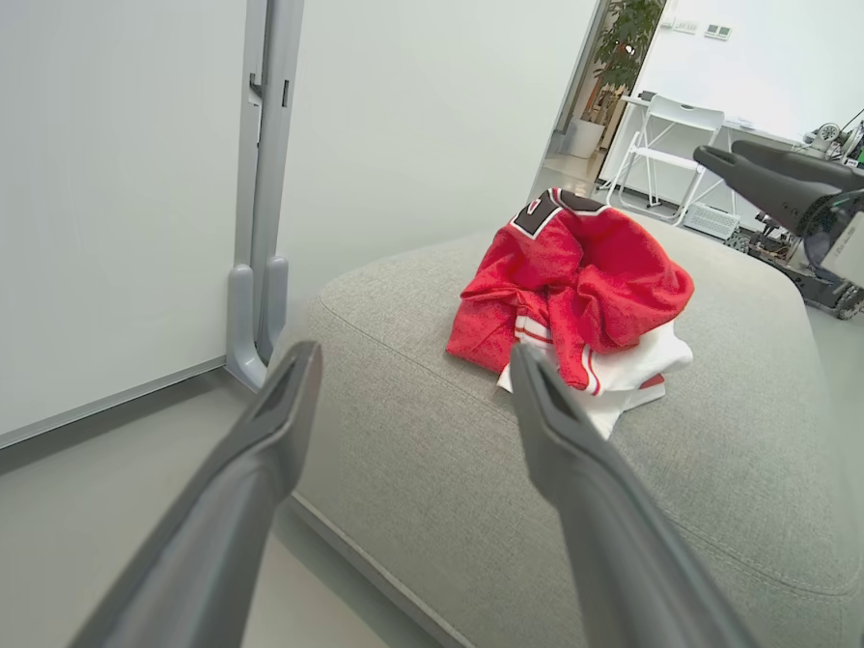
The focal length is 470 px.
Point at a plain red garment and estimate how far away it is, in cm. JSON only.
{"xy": [578, 276], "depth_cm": 38.6}
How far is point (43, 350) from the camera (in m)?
0.535
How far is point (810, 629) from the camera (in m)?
0.288
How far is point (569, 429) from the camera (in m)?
0.080
